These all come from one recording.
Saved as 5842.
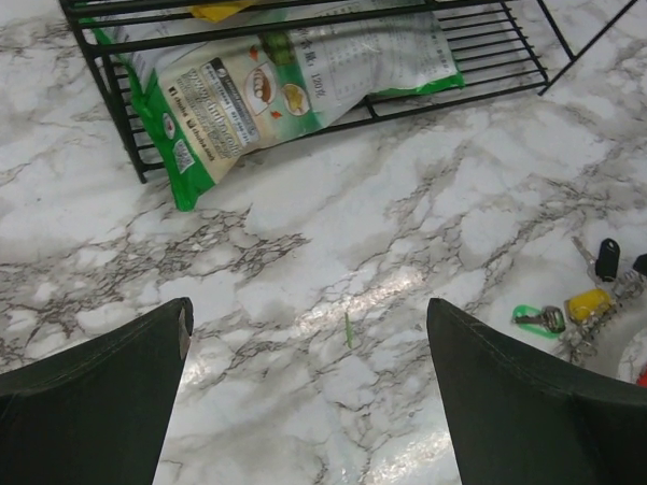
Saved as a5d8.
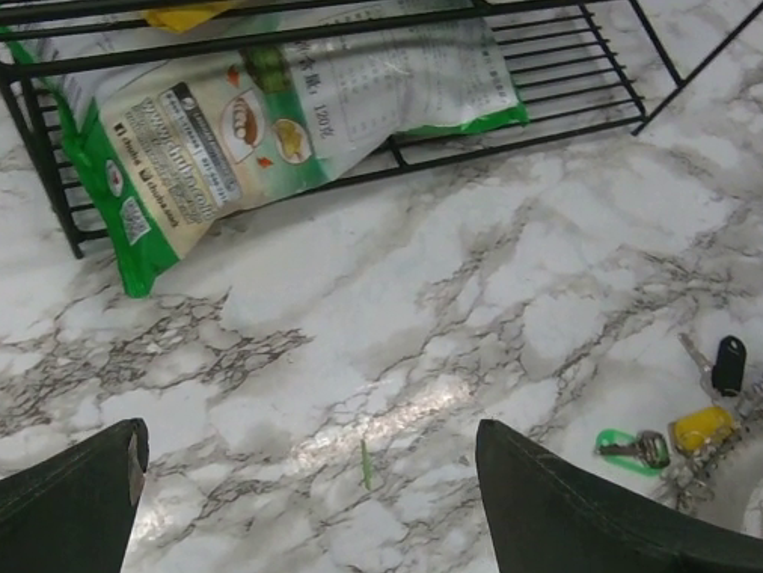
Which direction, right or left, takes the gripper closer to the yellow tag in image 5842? left
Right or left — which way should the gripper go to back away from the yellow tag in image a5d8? right
